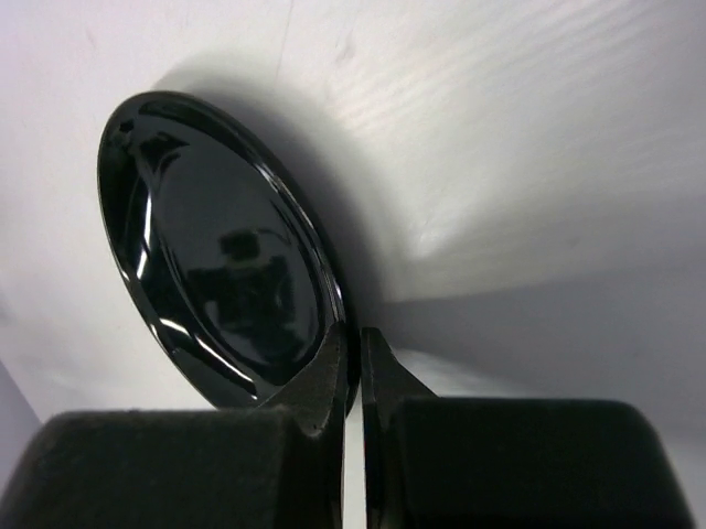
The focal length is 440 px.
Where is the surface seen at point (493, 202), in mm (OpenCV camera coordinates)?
(34, -16, 108)

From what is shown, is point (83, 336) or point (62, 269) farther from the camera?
point (83, 336)

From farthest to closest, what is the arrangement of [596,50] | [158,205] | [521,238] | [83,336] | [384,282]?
[83,336] → [158,205] → [384,282] → [521,238] → [596,50]

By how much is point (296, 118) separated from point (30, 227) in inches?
11.83

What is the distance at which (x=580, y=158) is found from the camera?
0.092m

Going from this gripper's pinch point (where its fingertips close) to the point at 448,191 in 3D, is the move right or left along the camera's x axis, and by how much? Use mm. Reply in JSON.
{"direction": "right", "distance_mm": 26}

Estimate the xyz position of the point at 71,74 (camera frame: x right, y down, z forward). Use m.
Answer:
(-0.133, -0.090, 0.198)

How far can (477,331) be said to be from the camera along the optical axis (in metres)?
0.127

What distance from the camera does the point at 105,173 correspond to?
18.9 centimetres

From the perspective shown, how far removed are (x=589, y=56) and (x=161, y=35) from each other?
0.140 metres

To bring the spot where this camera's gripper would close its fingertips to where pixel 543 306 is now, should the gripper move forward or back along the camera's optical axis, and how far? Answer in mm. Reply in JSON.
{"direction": "back", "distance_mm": 37}

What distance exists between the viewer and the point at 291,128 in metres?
0.135

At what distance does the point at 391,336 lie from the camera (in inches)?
5.83

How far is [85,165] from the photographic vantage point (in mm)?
229

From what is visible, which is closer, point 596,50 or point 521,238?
point 596,50

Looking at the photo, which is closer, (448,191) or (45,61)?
(448,191)

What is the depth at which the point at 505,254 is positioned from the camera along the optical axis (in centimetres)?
11.1

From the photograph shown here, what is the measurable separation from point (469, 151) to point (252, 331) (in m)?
0.128

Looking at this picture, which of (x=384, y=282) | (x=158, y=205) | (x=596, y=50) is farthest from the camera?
(x=158, y=205)

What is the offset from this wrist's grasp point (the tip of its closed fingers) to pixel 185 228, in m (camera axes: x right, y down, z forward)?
(-0.074, -0.040, 0.041)

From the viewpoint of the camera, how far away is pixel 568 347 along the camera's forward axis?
0.112m

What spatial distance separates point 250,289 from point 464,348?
92 millimetres

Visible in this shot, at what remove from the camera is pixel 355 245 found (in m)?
0.140

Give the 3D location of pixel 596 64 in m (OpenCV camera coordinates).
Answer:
(0.046, -0.040, 0.084)

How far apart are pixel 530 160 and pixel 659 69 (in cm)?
2.8

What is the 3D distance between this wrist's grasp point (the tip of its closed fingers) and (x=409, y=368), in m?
0.023

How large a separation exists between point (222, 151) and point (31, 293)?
371 millimetres
